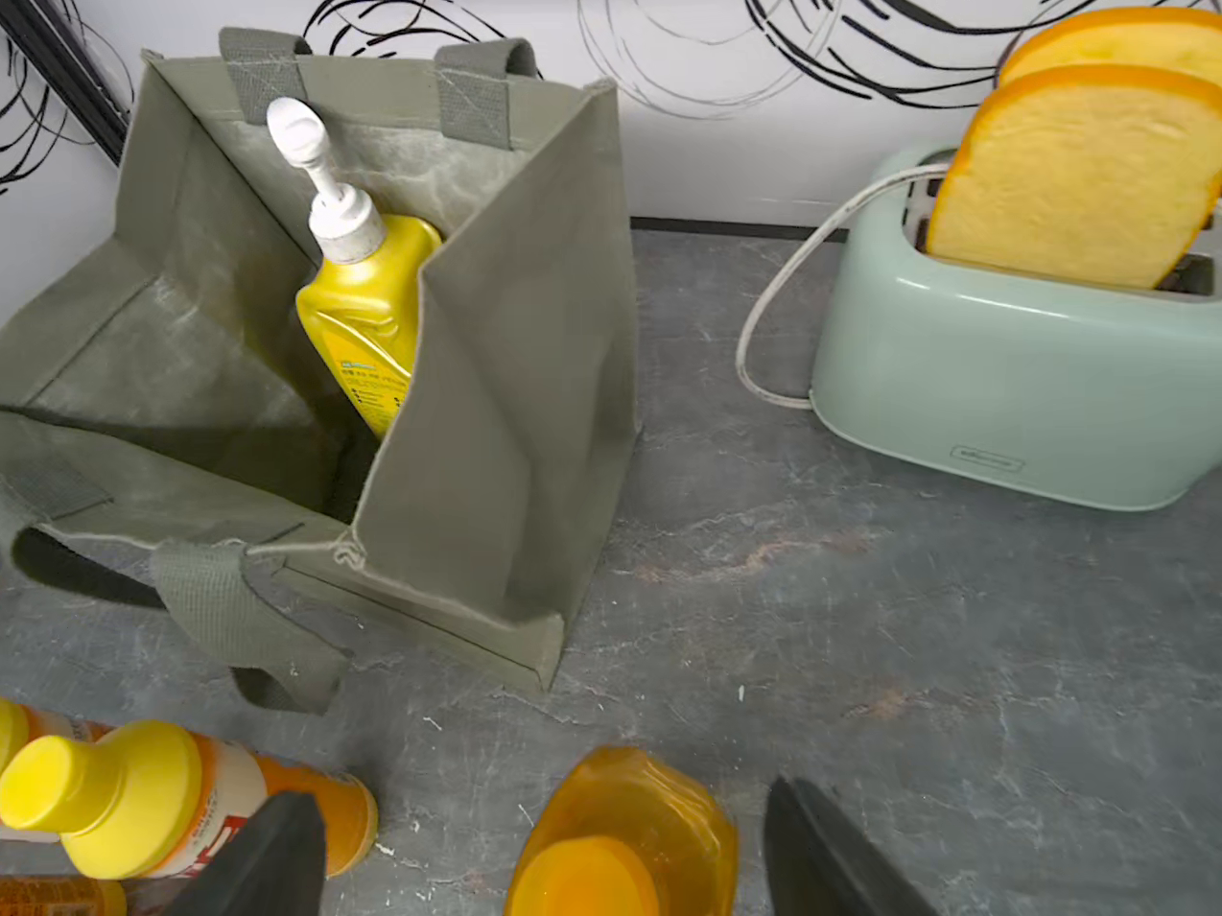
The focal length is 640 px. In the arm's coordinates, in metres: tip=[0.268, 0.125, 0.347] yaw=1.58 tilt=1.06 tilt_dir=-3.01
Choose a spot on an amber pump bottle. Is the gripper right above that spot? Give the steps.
Amber pump bottle: at (623, 863)
Spot straight below the gripper: (608, 852)
Gap right in the image ≈ 0.003 m
Gap up in the image ≈ -0.002 m
Image right, in the arm's axes = (cos(yaw), sin(yaw)) = (cos(1.58), sin(1.58)) = (-0.009, 1.000)
Image up, in the arm's axes = (-sin(yaw), cos(yaw)) = (-1.000, -0.009)
Move = gap right * image right + gap up * image up = 0.003 * (-0.009, 1.000) + (-0.002) * (-1.000, -0.009) = (0.002, 0.003) m
New position = tip + move = (0.268, 0.125) + (0.002, 0.003) = (0.270, 0.128) m
Distance to move = sqrt(0.002^2 + 0.003^2) = 0.004 m
Lined up (within 0.02 m)? 0.004 < 0.02, so yes
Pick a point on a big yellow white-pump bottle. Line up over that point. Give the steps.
Big yellow white-pump bottle: at (364, 314)
Spot straight below the gripper: (608, 852)
Gap right in the image ≈ -0.127 m
Gap up in the image ≈ 0.235 m
Image right, in the arm's axes = (cos(yaw), sin(yaw)) = (cos(1.58), sin(1.58)) = (-0.009, 1.000)
Image up, in the arm's axes = (-sin(yaw), cos(yaw)) = (-1.000, -0.009)
Move = gap right * image right + gap up * image up = -0.127 * (-0.009, 1.000) + 0.235 * (-1.000, -0.009) = (-0.234, -0.129) m
New position = tip + move = (0.268, 0.125) + (-0.234, -0.129) = (0.034, -0.004) m
Distance to move = sqrt((-0.234)^2 + (-0.129)^2) = 0.267 m
Lined up before the move (within 0.02 m)? 0.267 >= 0.02, so no
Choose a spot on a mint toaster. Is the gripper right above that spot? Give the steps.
Mint toaster: at (1077, 392)
Spot straight below the gripper: (608, 852)
Gap right in the image ≈ 0.244 m
Gap up in the image ≈ 0.207 m
Image right, in the arm's axes = (cos(yaw), sin(yaw)) = (cos(1.58), sin(1.58)) = (-0.009, 1.000)
Image up, in the arm's axes = (-sin(yaw), cos(yaw)) = (-1.000, -0.009)
Move = gap right * image right + gap up * image up = 0.244 * (-0.009, 1.000) + 0.207 * (-1.000, -0.009) = (-0.209, 0.242) m
New position = tip + move = (0.268, 0.125) + (-0.209, 0.242) = (0.059, 0.367) m
Distance to move = sqrt((-0.209)^2 + 0.242^2) = 0.320 m
Lined up (within 0.02 m)? 0.320 >= 0.02, so no
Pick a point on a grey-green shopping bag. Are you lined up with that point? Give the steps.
Grey-green shopping bag: at (497, 434)
Spot straight below the gripper: (608, 852)
Gap right in the image ≈ -0.053 m
Gap up in the image ≈ 0.164 m
Image right, in the arm's axes = (cos(yaw), sin(yaw)) = (cos(1.58), sin(1.58)) = (-0.009, 1.000)
Image up, in the arm's axes = (-sin(yaw), cos(yaw)) = (-1.000, -0.009)
Move = gap right * image right + gap up * image up = -0.053 * (-0.009, 1.000) + 0.164 * (-1.000, -0.009) = (-0.164, -0.054) m
New position = tip + move = (0.268, 0.125) + (-0.164, -0.054) = (0.104, 0.071) m
Distance to move = sqrt((-0.164)^2 + (-0.054)^2) = 0.173 m
Lined up (within 0.02 m)? 0.173 >= 0.02, so no
